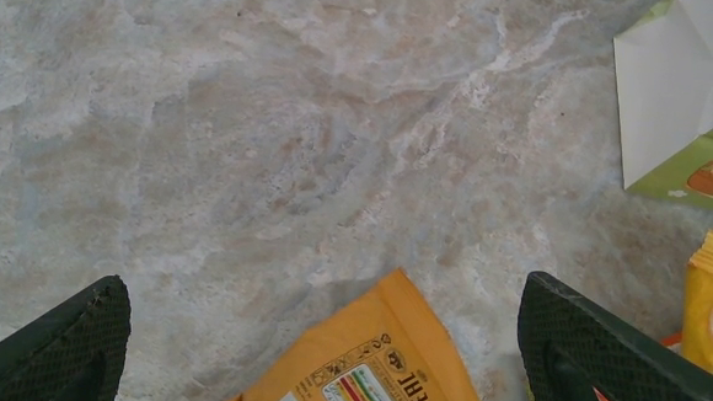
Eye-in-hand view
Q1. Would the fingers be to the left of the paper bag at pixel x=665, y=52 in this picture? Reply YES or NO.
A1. YES

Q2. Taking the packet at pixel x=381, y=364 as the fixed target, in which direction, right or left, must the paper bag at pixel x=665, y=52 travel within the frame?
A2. left

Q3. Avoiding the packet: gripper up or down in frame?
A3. up

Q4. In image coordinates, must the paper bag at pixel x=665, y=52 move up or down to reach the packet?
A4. down

